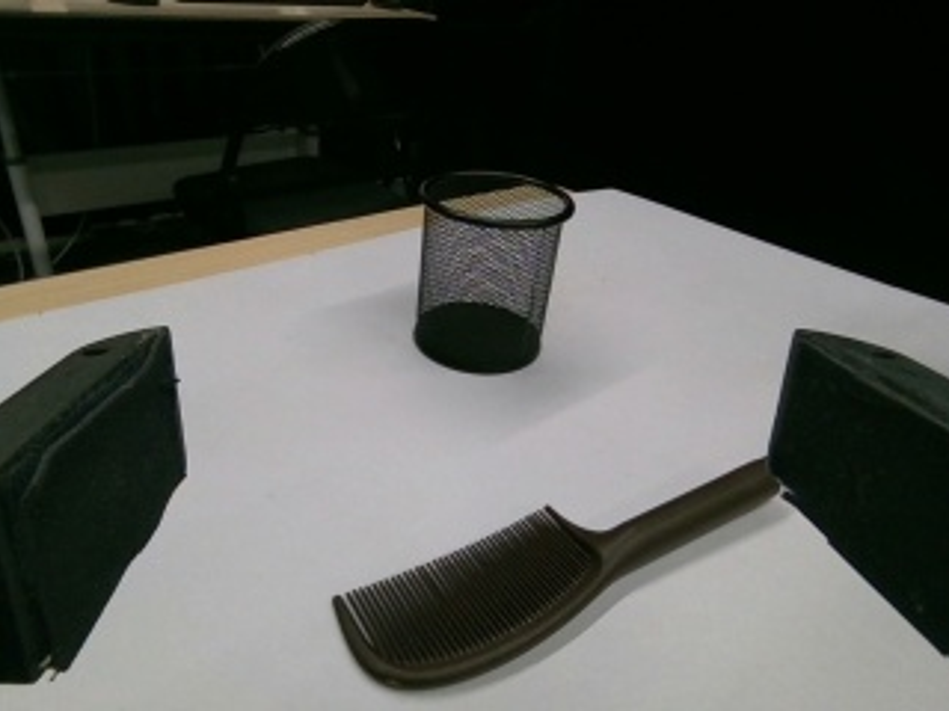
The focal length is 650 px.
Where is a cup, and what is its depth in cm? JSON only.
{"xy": [502, 265], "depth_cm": 35.6}
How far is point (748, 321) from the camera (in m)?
0.482
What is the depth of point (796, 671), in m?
0.239
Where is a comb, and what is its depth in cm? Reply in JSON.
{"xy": [455, 614], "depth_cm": 24.3}
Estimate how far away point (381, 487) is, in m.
0.304
